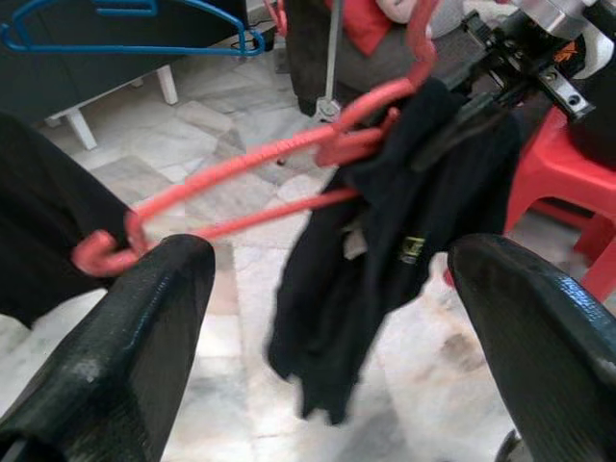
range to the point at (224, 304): 1.016 meters
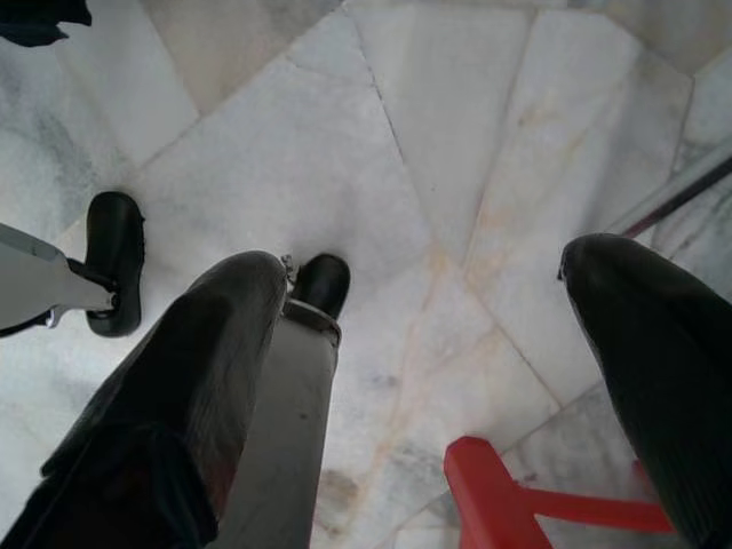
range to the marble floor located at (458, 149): 0.619 meters
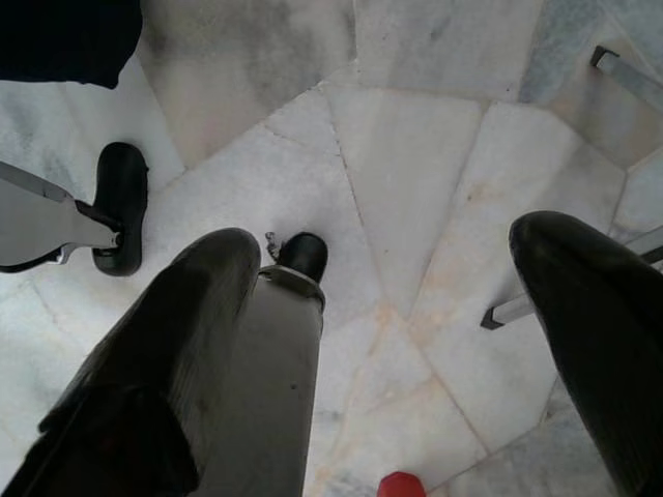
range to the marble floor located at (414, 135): 0.607 meters
